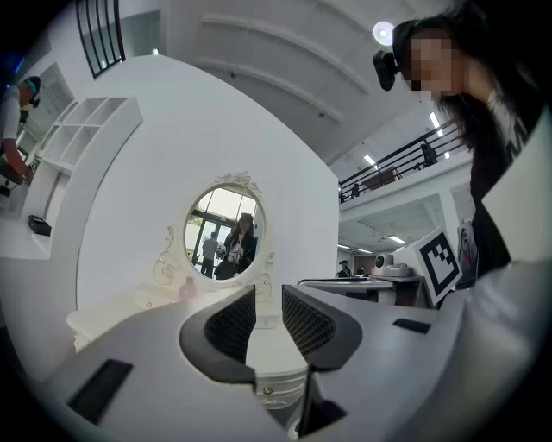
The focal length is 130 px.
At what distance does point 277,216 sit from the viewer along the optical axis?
83.5 centimetres

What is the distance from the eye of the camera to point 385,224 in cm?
319.6

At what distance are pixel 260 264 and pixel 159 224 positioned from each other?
1.980 feet

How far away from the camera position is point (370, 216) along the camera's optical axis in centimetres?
291.5

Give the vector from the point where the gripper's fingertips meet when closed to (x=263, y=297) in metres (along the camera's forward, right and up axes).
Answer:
(0.577, -0.067, -0.391)

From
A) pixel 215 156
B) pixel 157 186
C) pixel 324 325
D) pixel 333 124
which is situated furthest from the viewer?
pixel 333 124

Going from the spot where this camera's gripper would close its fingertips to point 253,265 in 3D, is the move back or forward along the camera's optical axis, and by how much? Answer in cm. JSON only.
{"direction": "forward", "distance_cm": 61.5}

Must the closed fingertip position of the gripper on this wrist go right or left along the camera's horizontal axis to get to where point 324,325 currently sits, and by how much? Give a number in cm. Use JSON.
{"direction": "right", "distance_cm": 2.1}

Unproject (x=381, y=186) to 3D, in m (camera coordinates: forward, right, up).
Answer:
(2.439, 2.492, 0.804)

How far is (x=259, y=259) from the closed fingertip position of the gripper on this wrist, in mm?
647

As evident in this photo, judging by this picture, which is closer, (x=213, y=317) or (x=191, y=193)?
(x=213, y=317)

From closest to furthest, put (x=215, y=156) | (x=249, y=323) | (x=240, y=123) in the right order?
(x=249, y=323)
(x=215, y=156)
(x=240, y=123)

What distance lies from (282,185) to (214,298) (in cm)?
89.8

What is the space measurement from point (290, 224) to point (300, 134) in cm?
465.5

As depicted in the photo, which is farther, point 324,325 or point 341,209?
point 341,209

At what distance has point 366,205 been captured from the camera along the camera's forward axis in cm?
291.1

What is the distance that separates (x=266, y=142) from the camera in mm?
951

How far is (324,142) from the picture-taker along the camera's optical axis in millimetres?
4298

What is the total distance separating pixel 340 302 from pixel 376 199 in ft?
11.390

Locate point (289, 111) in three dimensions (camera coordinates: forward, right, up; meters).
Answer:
(3.580, 0.526, 3.653)

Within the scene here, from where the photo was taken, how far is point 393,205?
2090mm

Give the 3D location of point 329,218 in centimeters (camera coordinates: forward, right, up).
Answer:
(106.9, 48.6, 1.7)

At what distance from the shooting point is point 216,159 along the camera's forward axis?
74.7 centimetres

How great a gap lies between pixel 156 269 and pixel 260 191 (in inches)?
29.27

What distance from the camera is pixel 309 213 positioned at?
3.179ft

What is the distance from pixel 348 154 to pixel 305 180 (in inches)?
195.33

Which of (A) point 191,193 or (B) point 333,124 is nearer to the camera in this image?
(A) point 191,193
